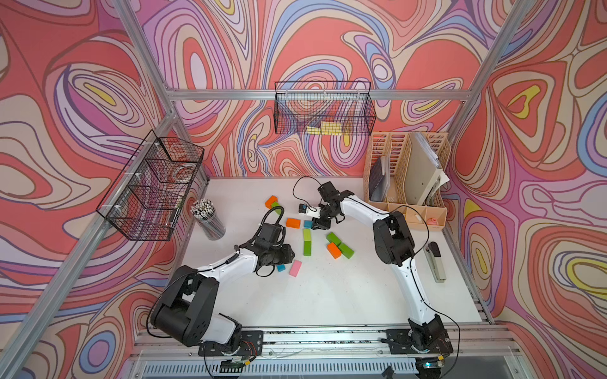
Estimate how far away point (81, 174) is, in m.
0.576
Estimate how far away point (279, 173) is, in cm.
124.9
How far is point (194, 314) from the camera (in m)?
0.431
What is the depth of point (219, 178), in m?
1.250
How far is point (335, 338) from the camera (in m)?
0.780
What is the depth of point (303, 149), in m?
1.145
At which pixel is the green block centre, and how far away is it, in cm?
(307, 245), 97.3 cm
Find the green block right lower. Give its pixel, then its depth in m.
(347, 252), 0.954 m
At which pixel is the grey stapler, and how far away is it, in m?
(432, 251), 0.913 m
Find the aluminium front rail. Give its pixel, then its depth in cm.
(489, 341), 76.7 cm
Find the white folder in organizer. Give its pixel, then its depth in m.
(424, 175), 0.883 m
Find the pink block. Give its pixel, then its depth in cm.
(296, 265), 92.1 cm
